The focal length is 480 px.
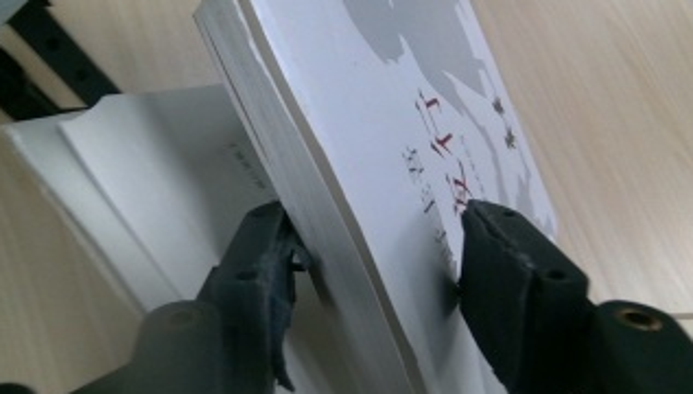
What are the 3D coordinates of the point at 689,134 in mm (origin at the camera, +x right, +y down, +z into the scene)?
(264, -48, 370)

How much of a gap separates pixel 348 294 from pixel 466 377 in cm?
3.6

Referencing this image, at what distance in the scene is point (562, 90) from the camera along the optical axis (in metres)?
0.343

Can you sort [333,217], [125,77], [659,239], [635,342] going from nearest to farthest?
[635,342], [333,217], [125,77], [659,239]

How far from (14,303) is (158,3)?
0.569 ft

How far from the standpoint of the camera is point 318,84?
86 millimetres

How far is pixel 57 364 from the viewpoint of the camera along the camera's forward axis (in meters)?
0.205

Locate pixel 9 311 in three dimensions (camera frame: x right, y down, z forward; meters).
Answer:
(-0.149, 0.051, 0.204)

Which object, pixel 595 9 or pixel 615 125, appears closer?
pixel 615 125

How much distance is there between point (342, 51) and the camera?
0.387 feet

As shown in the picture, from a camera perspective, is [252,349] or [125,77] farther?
[125,77]

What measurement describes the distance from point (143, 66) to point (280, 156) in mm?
205

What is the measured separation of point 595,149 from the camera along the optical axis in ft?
1.102

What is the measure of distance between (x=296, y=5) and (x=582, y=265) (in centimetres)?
27.0

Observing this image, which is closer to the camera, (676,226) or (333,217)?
(333,217)

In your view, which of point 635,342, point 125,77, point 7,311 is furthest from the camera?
point 125,77

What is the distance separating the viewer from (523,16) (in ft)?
1.150

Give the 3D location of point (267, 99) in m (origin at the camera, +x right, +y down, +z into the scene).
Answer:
(-0.014, -0.017, 0.082)

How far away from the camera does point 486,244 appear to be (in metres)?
0.089

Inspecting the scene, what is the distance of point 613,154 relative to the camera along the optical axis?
34.0 centimetres

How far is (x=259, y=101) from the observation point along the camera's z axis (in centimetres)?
8.4

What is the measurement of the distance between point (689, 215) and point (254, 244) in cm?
37.3

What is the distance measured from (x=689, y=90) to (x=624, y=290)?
0.615 ft
